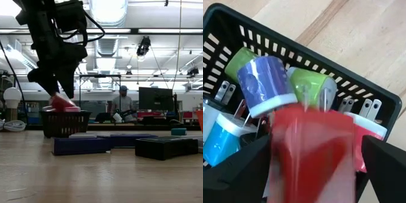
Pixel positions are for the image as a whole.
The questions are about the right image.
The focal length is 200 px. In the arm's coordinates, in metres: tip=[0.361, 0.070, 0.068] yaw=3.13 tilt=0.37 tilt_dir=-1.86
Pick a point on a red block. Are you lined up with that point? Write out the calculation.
Red block: pixel (314, 151)
Spot straight below the gripper: (318, 142)
Gap right in the picture ≈ -0.005 m
Gap up in the picture ≈ -0.002 m
Picture right, in the arm's axes = (cos(yaw), sin(yaw)) = (cos(3.13), sin(3.13)) = (-1.000, 0.012)
Picture up, in the arm's axes = (-sin(yaw), cos(yaw)) = (-0.012, -1.000)
Move = gap right · picture right + gap up · picture up = -0.005 · (-1.000, 0.012) + (-0.002) · (-0.012, -1.000) = (0.005, 0.002) m
New position = tip + move = (0.361, 0.070) + (0.005, 0.002) = (0.366, 0.072) m
Length of the move = √(0.005² + 0.002²) = 0.005 m
Lined up (within 0.02 m)? 0.005 < 0.02, so yes
